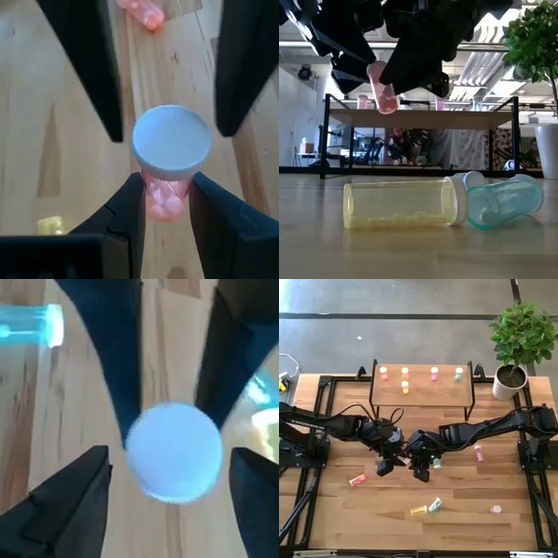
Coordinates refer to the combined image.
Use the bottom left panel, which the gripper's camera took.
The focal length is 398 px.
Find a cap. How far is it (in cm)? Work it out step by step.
Position in the image: (173, 453)
Endpoints: (135, 473), (218, 430)
Apparent size = √((218 − 135)² + (473 − 430)²) = 93 px
Actual size ≈ 2.4 cm
Distance = focal length × actual size / apparent size = 398 × 2.4 / 93 = 10.3 cm
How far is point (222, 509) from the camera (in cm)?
27.6
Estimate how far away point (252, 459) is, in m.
0.096
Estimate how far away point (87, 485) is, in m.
0.079
